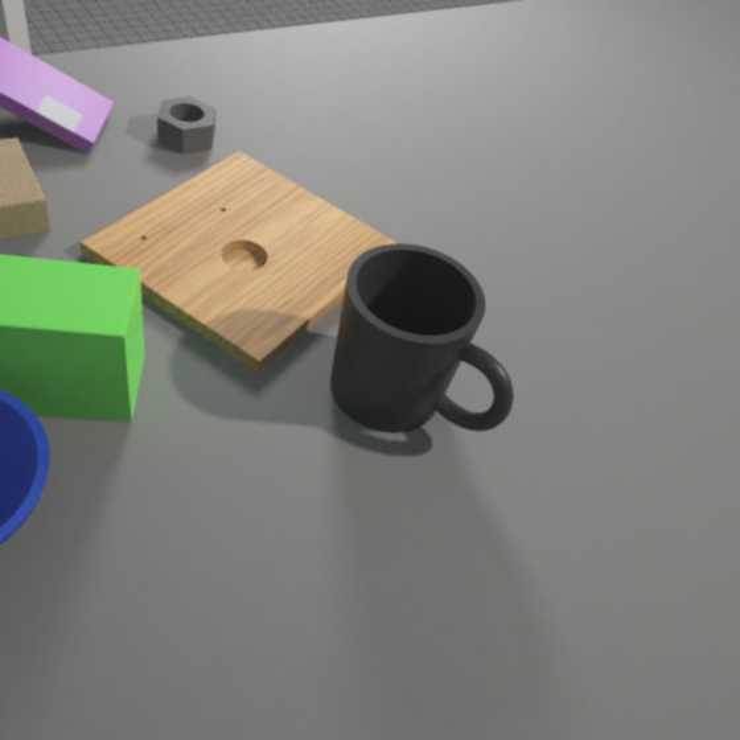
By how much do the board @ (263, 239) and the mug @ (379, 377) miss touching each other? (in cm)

about 2.7cm

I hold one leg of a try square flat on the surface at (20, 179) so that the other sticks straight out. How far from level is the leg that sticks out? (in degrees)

about 90 deg

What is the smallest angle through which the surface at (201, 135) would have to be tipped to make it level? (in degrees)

about 90 deg

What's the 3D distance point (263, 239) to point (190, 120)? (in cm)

about 14.2cm

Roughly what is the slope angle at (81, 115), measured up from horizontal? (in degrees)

about 25 deg

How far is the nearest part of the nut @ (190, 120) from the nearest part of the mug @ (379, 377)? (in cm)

about 20.8cm

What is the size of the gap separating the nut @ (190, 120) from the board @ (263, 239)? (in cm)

about 2.3cm

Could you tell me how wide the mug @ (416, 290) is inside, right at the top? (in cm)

about 6.1cm

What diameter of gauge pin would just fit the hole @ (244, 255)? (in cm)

about 2.9cm

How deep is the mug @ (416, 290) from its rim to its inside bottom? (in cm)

about 7.0cm

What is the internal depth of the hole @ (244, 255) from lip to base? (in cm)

about 0.7cm

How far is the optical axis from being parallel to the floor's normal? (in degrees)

about 42 deg

